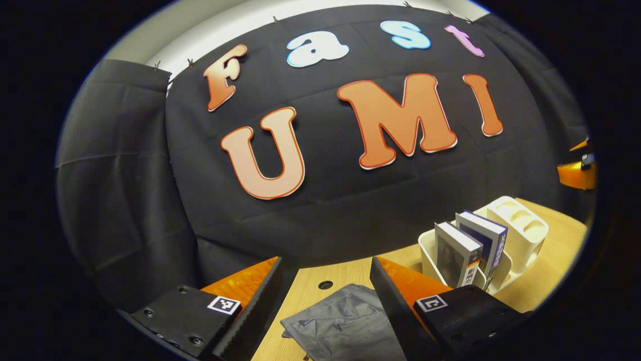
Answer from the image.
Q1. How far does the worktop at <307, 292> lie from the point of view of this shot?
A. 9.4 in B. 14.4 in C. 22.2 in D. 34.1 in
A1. C.

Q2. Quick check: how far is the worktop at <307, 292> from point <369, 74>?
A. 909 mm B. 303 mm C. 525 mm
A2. A.

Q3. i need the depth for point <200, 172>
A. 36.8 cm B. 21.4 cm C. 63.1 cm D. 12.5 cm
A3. C.

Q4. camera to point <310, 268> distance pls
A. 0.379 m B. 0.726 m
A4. B.

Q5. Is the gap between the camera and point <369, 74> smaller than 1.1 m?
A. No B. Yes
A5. B.

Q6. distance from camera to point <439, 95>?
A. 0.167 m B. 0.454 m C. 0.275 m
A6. B.

